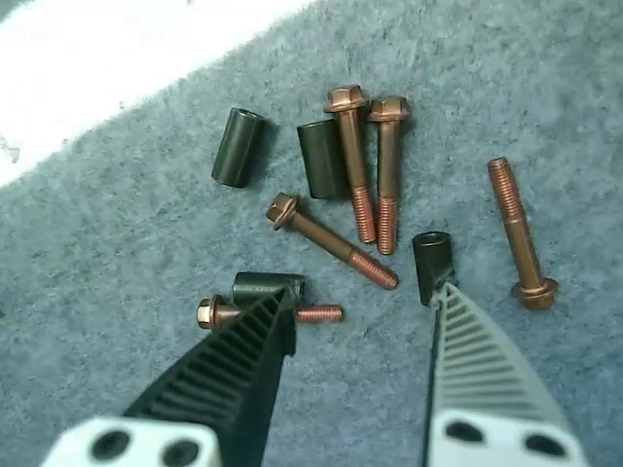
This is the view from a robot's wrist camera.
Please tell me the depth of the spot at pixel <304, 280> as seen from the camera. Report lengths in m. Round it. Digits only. 0.23
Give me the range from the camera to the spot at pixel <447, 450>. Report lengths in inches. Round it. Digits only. 3
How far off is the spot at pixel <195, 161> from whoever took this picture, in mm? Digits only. 222
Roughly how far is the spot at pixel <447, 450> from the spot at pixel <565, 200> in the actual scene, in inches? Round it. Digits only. 7
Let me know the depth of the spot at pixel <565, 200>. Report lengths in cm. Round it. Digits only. 21
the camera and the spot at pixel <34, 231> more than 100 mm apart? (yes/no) Yes.
